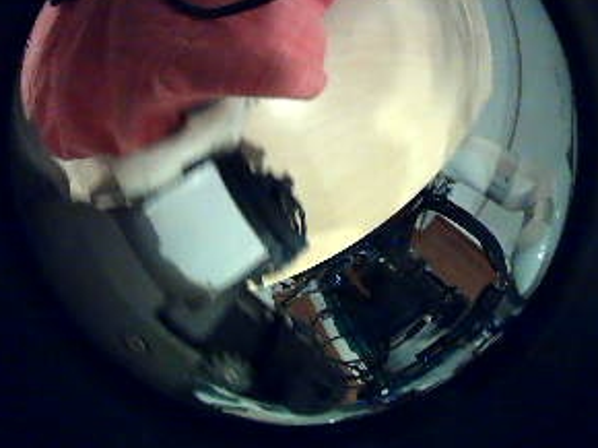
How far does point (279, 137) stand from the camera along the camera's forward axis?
0.060 meters

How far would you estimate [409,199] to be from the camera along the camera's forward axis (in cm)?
16.1

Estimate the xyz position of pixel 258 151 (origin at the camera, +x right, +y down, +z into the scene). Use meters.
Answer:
(-0.018, -0.030, 0.062)

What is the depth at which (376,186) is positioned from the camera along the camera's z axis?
113 mm

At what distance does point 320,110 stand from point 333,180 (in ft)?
0.142

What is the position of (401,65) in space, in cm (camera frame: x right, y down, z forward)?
(6.5, -8.1, 4.7)

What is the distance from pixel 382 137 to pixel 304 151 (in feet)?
0.180

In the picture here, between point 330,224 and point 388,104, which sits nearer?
point 388,104

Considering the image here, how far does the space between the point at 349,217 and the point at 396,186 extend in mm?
53

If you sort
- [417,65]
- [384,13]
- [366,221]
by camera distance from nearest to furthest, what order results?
[384,13]
[417,65]
[366,221]

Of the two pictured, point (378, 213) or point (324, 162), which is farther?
point (378, 213)

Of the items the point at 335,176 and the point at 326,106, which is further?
the point at 335,176

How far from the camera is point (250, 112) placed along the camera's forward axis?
48 mm

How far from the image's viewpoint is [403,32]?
3.0 centimetres

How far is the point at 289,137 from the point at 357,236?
12.6 centimetres

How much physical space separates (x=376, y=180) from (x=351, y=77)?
0.077 metres

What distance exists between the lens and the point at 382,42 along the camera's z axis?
0.115 feet

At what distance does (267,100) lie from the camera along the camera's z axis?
0.150 feet

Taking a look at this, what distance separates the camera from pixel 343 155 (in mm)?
80

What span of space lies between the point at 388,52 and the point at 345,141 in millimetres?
58

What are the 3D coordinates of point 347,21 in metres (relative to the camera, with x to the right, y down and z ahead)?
(0.025, -0.080, 0.025)

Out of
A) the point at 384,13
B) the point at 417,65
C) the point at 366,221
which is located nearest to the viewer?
the point at 384,13

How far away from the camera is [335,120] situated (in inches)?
2.44
